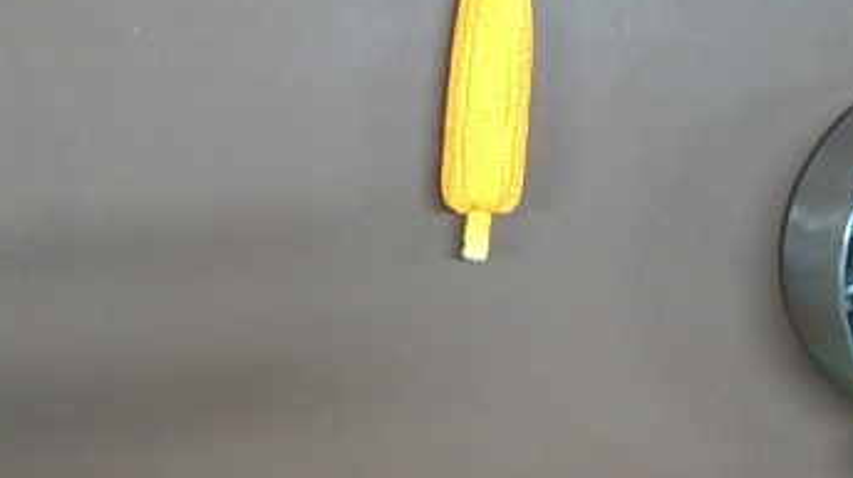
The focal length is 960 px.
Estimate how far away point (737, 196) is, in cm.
60.0
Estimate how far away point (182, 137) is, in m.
0.593
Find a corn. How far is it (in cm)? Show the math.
Location: (489, 60)
Endpoints: (449, 77), (530, 84)
Span in pixels = sqrt((530 - 449)^2 + (84 - 77)^2) = 81 px
Physical span ≈ 4.8 cm
Distance = focal length * physical span / span in pixels = 960 * 4.8 / 81 = 56.9 cm
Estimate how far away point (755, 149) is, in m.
0.594
